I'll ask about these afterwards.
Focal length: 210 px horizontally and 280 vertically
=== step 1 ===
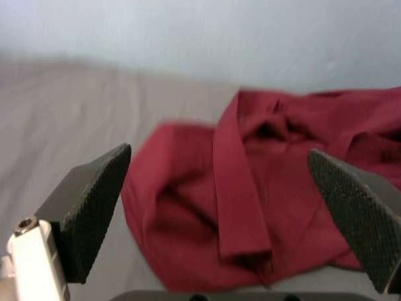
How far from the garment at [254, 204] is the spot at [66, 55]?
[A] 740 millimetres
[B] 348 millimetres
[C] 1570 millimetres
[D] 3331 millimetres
A

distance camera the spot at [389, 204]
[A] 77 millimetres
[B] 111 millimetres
A

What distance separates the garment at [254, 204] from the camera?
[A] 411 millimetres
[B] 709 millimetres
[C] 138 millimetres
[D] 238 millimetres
D

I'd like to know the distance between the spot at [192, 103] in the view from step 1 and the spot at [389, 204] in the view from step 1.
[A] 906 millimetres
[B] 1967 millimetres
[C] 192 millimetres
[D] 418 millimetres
D

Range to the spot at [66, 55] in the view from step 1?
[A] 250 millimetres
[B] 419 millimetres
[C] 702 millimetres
C

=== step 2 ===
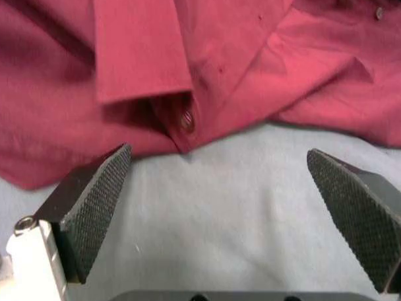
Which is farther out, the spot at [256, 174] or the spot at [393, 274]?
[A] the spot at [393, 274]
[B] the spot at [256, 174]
B

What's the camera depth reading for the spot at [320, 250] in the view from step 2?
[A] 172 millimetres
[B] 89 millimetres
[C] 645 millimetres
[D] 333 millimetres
A

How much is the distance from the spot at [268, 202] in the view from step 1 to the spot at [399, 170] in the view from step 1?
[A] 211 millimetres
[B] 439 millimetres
A

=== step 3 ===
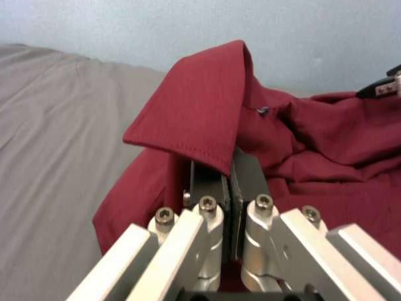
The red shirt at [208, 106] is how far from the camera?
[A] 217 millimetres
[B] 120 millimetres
B

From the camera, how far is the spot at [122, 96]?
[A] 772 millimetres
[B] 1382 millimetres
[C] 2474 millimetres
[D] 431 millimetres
D

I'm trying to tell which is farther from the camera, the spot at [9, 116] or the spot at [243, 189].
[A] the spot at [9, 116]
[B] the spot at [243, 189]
A

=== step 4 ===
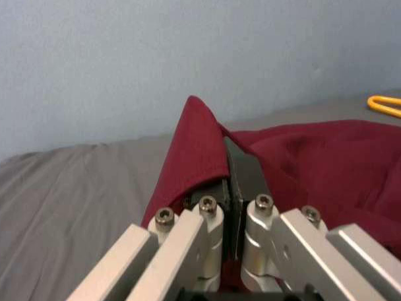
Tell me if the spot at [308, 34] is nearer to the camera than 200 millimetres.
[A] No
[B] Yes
A

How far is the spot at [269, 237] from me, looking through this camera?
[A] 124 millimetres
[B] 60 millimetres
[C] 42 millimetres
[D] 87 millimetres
D

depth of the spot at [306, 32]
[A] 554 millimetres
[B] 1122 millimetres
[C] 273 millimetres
A

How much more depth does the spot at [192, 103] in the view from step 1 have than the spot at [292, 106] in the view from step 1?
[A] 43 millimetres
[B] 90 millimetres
B

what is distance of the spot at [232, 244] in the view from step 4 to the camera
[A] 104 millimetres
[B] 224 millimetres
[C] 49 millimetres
A

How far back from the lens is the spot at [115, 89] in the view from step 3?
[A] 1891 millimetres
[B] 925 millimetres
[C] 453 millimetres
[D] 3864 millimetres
C

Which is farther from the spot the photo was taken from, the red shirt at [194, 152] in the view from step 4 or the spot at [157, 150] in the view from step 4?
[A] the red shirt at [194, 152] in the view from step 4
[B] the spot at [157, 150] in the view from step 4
B

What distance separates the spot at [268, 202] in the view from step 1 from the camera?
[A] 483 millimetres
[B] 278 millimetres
B

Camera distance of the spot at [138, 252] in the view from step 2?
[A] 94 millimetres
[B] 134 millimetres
B

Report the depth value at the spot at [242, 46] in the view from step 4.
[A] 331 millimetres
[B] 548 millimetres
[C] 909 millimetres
B

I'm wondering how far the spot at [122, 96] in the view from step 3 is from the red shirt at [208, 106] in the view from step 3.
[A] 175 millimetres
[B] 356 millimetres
B

